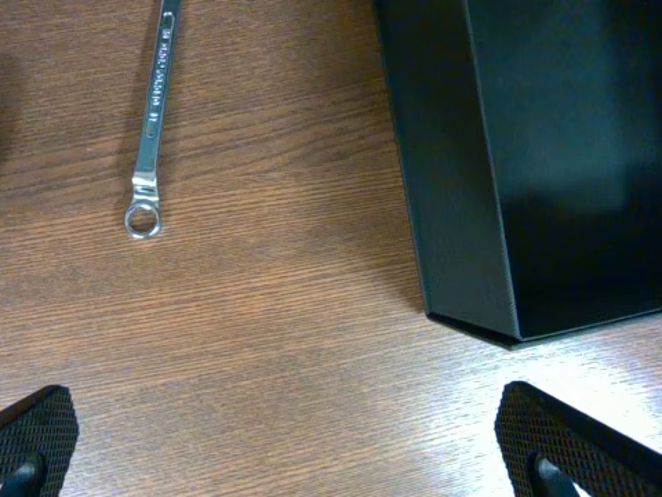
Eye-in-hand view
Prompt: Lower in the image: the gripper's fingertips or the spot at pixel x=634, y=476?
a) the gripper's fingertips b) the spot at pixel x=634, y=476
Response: b)

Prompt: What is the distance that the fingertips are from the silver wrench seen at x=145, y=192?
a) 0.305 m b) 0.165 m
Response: b)

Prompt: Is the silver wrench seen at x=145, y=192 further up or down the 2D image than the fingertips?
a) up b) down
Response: a)

